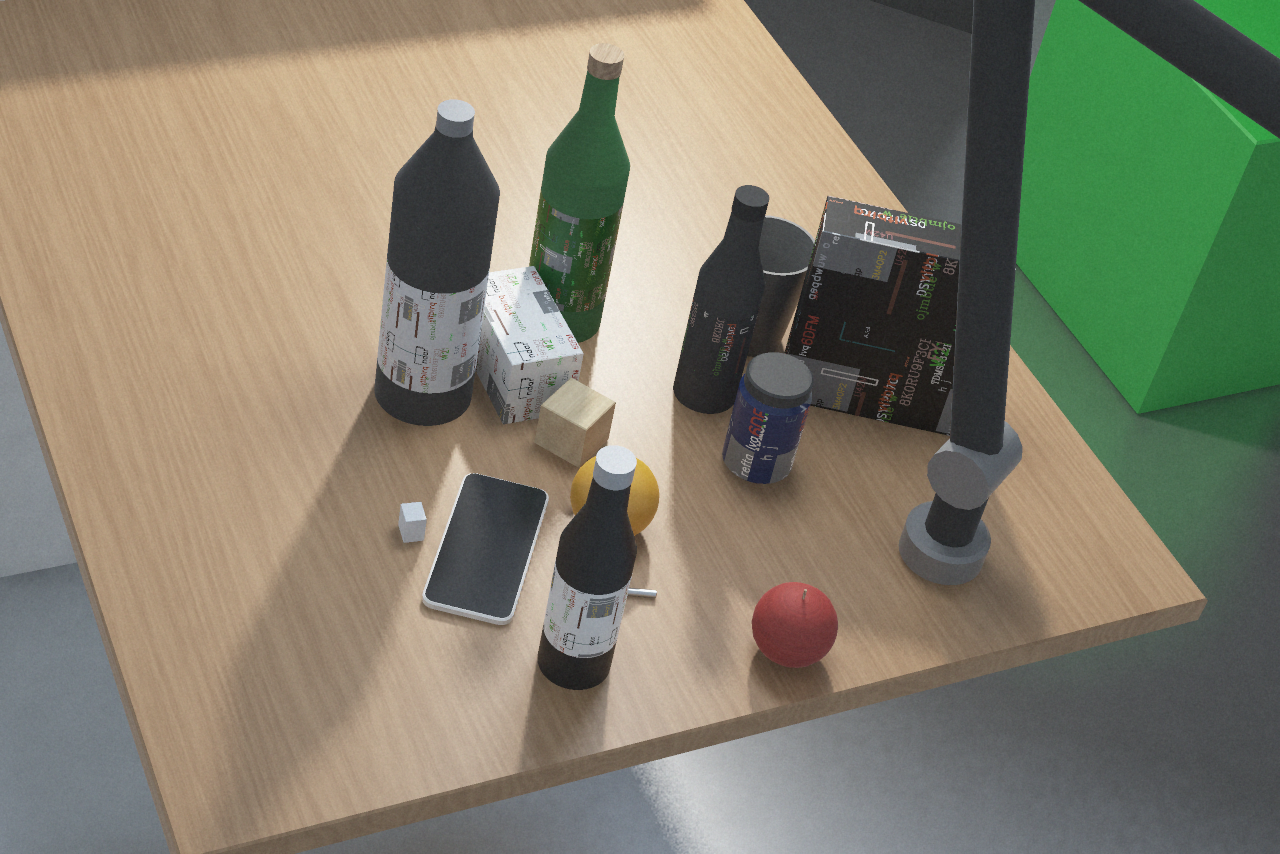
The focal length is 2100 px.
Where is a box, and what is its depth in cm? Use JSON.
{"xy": [523, 345], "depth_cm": 185.7}
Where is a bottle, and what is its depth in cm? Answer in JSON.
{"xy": [583, 199], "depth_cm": 186.2}
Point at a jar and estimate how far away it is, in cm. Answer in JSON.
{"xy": [768, 418], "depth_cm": 182.2}
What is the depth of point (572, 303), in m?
1.945
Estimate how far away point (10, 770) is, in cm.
261.4
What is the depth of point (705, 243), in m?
2.123
